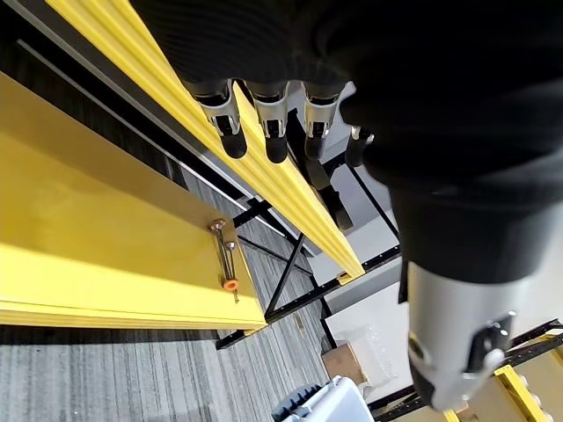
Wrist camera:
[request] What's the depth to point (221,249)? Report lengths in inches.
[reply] 29.9
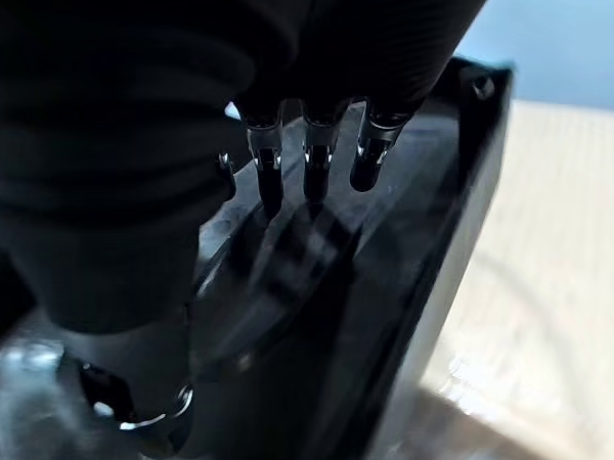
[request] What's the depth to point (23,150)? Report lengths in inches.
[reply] 1.9
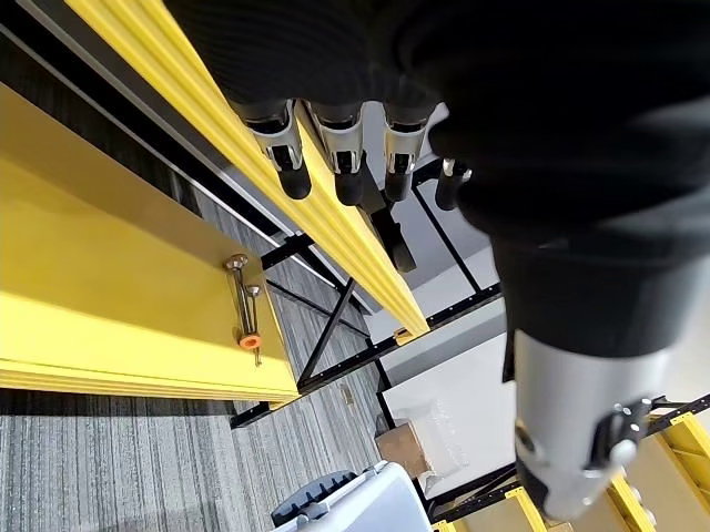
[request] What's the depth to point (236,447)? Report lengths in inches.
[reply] 30.3
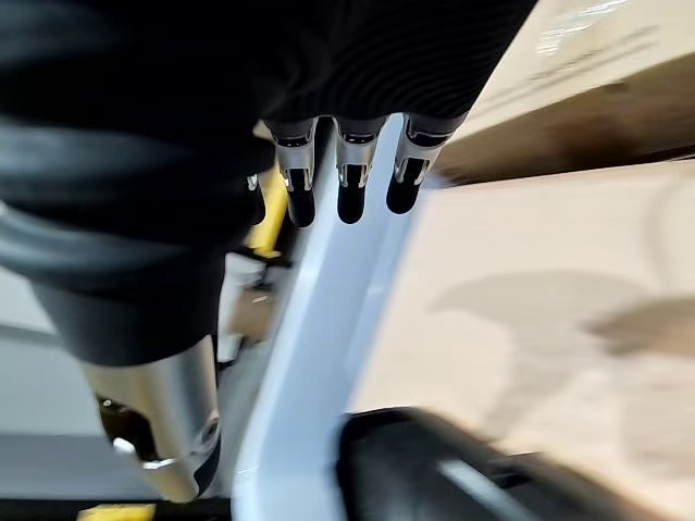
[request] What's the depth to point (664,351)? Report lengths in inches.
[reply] 6.0
